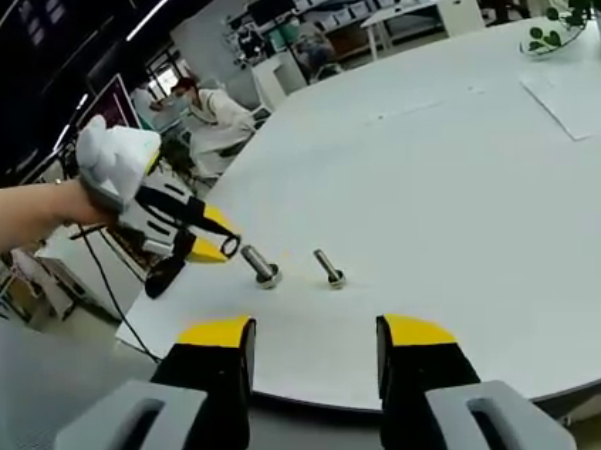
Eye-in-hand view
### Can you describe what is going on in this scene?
A large white table fills much of the view, with two metal bolts lying on it and some green leaves at the far right corner. On the left, a hand reaches in with a handheld device that has black and yellow fingers, and another pair of black and yellow fingers shows at the bottom. People and cluttered shelves can be seen in the room behind.

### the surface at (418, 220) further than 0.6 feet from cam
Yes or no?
yes

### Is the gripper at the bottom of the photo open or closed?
It is open.

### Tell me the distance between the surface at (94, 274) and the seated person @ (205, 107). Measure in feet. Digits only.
5.4

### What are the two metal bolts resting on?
The two bolts are on the white table.

